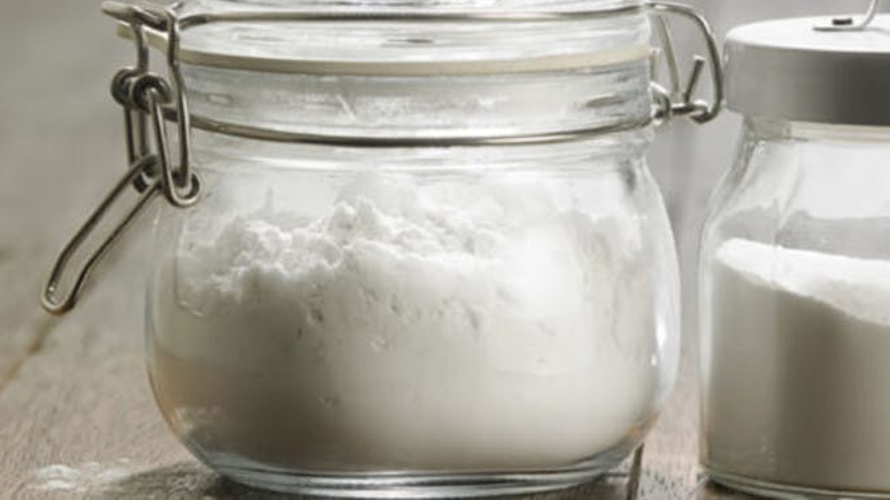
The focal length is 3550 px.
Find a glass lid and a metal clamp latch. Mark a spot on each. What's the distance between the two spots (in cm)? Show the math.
Glass lid: at (414, 11), depth ≈ 64.4 cm
Metal clamp latch: at (174, 114), depth ≈ 67.5 cm
Gap across the image ≈ 5.1 cm
Depth gap = 67.5 - 64.4 = 3.1 cm
Straight-line distance = √(gap across the image² + depth gap²) = √(5.1² + 3.1²) = 6.0 cm
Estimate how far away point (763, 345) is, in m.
0.656
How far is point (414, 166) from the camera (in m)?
0.646
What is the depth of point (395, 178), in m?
0.644
